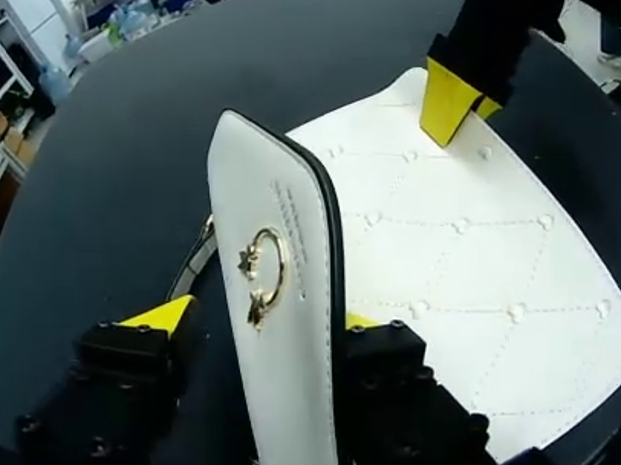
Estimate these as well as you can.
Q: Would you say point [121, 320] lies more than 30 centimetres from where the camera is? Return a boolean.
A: False
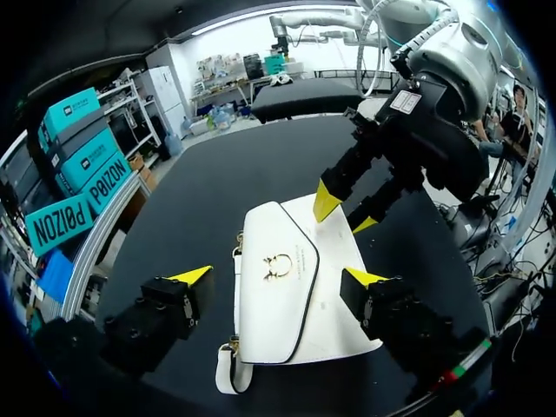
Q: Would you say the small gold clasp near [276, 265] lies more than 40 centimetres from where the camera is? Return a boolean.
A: False
